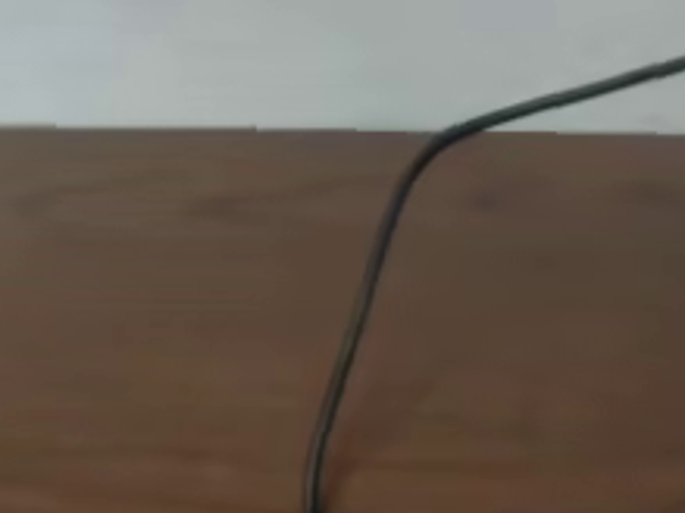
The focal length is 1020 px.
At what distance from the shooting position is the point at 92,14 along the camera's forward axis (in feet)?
2.009

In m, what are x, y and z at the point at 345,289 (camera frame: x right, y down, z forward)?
(0.003, 0.015, 0.463)

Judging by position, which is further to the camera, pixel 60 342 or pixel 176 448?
pixel 60 342

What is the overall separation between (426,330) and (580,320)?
6.6cm

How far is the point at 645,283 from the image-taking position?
447 millimetres

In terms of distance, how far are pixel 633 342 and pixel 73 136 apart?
0.384 metres

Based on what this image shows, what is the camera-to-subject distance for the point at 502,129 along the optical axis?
1.994 feet

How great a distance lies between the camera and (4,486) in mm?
367

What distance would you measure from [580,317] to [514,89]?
8.37 inches

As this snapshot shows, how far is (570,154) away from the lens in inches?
22.44

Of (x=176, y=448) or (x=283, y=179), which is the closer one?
(x=176, y=448)

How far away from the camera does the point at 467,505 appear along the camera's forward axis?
33.7 centimetres

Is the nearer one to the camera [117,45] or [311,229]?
[311,229]

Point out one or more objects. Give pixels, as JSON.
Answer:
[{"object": "cable", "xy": [345, 370]}]

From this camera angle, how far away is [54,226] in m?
0.540

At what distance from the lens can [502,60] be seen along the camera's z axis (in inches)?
23.37

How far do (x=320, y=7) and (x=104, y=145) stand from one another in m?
0.154

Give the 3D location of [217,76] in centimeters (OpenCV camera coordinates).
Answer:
(-7.3, -10.7, 62.2)
